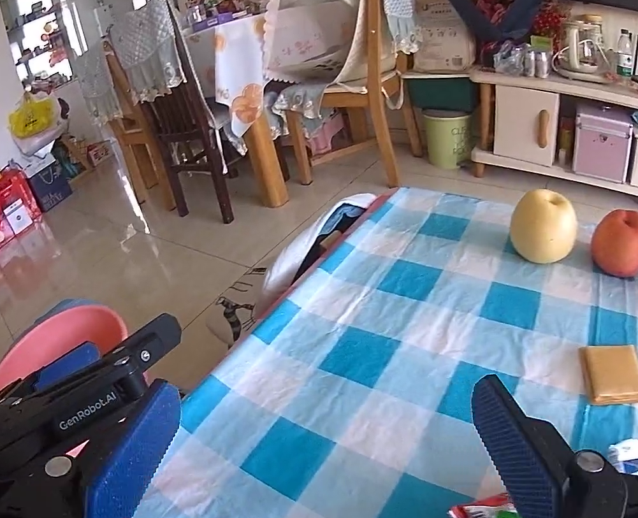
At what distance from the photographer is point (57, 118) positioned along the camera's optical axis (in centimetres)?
251.1

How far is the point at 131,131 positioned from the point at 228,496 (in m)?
1.95

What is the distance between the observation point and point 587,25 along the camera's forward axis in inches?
38.99

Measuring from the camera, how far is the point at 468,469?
0.23 m

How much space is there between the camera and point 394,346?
0.34 m

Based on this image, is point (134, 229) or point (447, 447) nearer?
point (447, 447)

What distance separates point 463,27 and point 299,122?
2.617 ft

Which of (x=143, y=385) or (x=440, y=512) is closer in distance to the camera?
(x=143, y=385)

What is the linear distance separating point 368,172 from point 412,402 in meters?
1.52

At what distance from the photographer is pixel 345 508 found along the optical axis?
0.23 metres

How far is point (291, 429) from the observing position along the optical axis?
0.958 ft

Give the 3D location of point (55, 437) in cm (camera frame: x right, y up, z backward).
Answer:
(-10.1, -6.6, -11.3)

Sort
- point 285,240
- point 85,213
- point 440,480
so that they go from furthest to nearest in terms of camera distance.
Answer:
1. point 85,213
2. point 285,240
3. point 440,480

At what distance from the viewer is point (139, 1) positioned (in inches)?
158.42

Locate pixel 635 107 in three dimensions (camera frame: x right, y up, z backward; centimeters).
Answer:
(107.8, 53.9, -94.3)

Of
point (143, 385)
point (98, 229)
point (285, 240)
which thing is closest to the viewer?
point (143, 385)

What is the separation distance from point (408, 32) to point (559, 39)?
58.8 cm

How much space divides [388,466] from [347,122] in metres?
2.00

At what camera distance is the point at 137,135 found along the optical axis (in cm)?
174.1

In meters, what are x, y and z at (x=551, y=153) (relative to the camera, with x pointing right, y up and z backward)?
(0.855, 0.402, -1.237)

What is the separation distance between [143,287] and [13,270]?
1309 mm

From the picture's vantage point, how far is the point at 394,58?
1439 millimetres

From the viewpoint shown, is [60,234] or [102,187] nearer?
[60,234]
